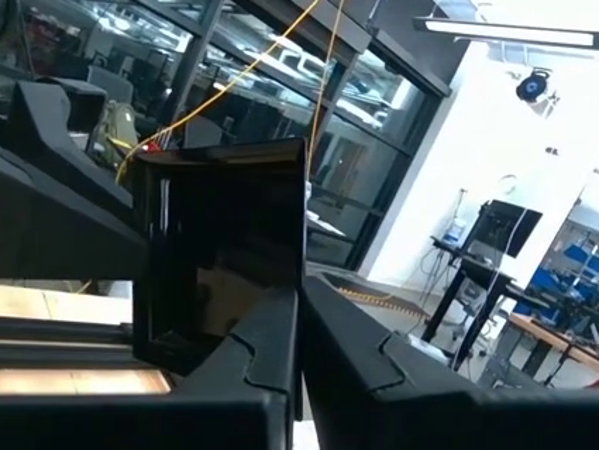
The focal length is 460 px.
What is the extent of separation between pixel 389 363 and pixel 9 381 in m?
0.525

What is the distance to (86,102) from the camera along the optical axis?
21.1 centimetres

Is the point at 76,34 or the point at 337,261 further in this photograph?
the point at 337,261

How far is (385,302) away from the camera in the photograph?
4.696m

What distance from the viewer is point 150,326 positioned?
0.133 meters

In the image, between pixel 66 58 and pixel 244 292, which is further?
pixel 66 58

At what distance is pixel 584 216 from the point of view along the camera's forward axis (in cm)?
469.2

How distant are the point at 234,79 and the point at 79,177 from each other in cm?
387.3

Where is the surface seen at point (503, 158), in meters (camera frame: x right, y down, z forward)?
(2.267, -0.745, 5.297)

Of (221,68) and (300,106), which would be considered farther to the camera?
(300,106)

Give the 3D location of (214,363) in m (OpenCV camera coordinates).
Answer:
(-0.012, 0.020, 0.064)

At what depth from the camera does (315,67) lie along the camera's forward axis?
4138 mm

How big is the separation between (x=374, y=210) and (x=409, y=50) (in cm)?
175.8

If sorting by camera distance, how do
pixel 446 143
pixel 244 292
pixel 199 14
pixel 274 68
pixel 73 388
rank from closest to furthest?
1. pixel 244 292
2. pixel 73 388
3. pixel 199 14
4. pixel 274 68
5. pixel 446 143

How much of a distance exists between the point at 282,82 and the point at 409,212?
7.070ft

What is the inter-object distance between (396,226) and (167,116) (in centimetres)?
289.5

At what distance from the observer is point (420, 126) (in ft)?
17.068

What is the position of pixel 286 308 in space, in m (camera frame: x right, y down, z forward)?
(-0.003, 0.015, 0.085)

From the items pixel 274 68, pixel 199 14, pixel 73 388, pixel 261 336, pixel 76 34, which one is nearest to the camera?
pixel 261 336

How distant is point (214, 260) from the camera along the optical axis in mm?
128

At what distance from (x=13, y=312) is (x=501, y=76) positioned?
18.062 ft

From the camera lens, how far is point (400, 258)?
5372 mm

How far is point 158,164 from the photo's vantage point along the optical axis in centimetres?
13.3
